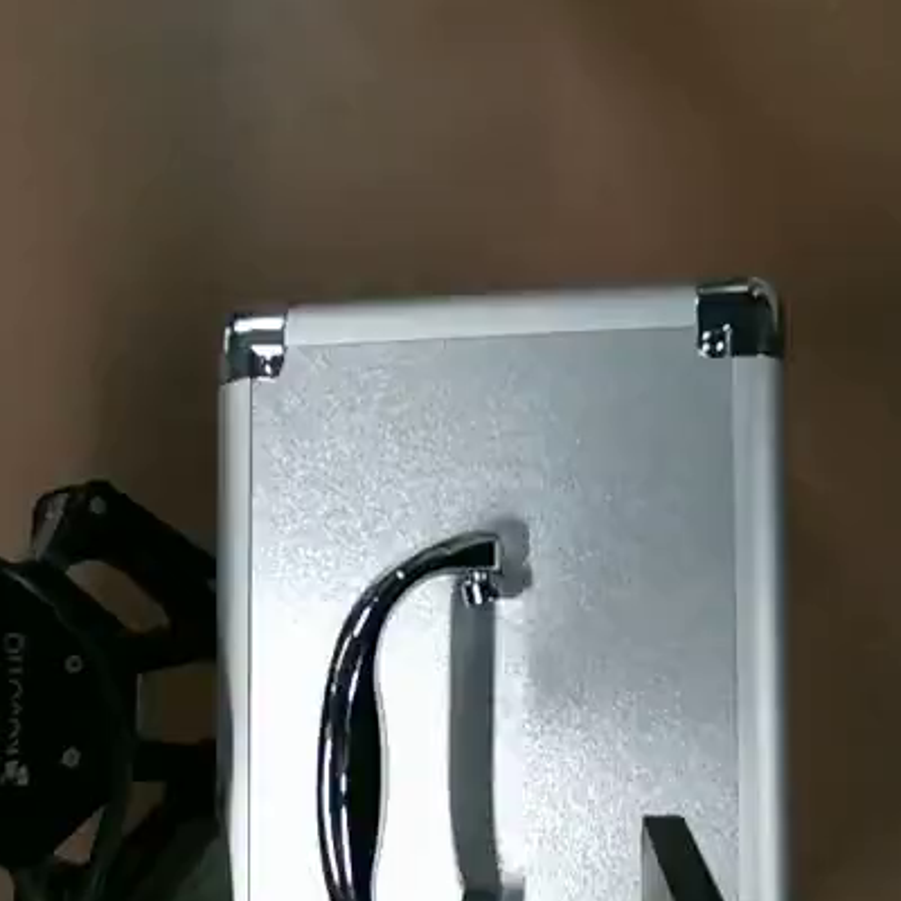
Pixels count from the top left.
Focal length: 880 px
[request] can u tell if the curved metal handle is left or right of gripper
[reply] left
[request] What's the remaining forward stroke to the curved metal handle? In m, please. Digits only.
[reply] 0.068
